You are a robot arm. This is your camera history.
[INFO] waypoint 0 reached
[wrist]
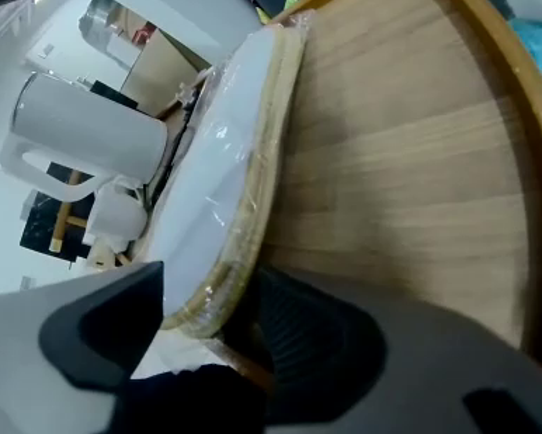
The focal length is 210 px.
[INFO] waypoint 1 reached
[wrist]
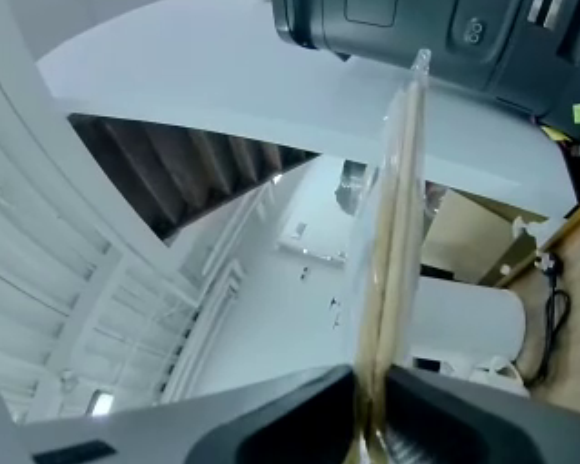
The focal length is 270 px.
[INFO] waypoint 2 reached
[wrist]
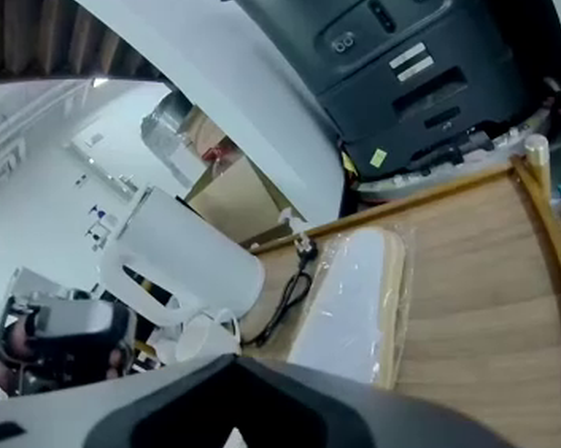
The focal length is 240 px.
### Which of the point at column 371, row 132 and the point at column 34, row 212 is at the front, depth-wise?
The point at column 371, row 132

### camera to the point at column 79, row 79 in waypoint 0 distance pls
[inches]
71.1 inches

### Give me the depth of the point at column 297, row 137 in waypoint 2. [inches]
32.7 inches

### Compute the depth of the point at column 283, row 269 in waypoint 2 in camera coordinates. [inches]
16.2 inches

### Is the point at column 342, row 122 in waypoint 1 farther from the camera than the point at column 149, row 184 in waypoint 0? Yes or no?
Yes

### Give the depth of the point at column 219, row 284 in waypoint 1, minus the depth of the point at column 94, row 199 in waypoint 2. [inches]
36.9 inches

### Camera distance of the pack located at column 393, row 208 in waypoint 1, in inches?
4.5 inches

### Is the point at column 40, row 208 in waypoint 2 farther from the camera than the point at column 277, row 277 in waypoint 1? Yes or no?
No

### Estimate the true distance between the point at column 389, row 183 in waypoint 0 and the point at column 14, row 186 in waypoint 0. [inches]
138.1 inches

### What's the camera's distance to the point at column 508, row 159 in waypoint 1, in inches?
23.8 inches

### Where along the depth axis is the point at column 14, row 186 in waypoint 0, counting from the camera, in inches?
57.3 inches

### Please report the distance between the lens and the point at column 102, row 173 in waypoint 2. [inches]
109.5 inches

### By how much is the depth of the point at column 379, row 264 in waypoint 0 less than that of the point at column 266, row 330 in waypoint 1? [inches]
134.1 inches

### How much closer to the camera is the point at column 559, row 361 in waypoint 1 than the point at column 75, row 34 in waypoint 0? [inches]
49.8 inches

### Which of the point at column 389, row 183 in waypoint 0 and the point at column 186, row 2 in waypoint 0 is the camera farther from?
The point at column 186, row 2 in waypoint 0

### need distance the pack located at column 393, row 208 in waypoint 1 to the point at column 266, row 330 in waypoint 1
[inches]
143.2 inches

